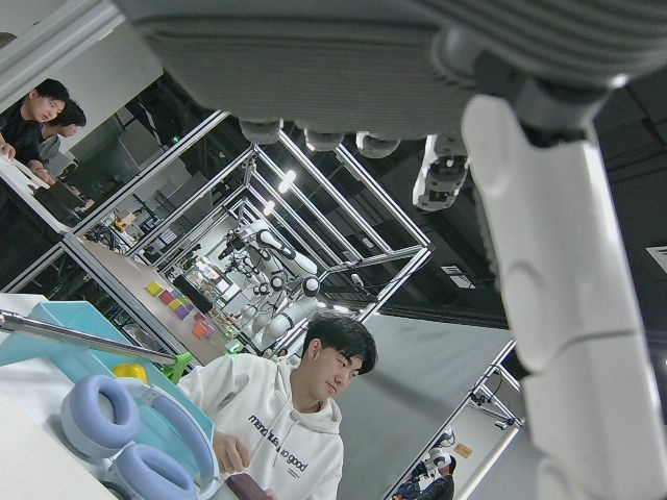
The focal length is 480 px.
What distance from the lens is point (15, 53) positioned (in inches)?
16.60

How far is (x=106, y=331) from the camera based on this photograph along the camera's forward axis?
844 millimetres

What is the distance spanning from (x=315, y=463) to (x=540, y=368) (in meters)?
1.458

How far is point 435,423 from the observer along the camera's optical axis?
2.362 meters

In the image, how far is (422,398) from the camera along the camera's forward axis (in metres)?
2.640

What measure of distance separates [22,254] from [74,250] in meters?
0.240

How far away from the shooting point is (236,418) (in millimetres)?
1321

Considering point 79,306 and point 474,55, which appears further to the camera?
point 79,306

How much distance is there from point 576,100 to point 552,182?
0.012 metres

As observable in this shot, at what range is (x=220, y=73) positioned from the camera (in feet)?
0.300

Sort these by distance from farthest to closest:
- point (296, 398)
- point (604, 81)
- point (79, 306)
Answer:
point (296, 398), point (79, 306), point (604, 81)

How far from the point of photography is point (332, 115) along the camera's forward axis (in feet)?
0.338

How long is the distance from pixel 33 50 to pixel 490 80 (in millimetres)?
481

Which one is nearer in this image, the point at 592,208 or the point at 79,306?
the point at 592,208

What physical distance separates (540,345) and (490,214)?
23 mm

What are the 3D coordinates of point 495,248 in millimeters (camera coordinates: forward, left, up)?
(82, -27, 0)

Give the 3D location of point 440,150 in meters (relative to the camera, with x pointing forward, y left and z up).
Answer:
(0.170, -0.037, 0.034)

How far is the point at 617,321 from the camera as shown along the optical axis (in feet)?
0.234

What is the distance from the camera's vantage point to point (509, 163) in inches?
3.05

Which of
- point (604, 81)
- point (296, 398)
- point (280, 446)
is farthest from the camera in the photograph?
point (296, 398)

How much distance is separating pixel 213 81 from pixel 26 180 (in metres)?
2.718

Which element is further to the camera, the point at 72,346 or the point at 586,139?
the point at 72,346

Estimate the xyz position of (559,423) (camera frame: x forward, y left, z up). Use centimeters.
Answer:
(7.5, -3.5, -2.7)
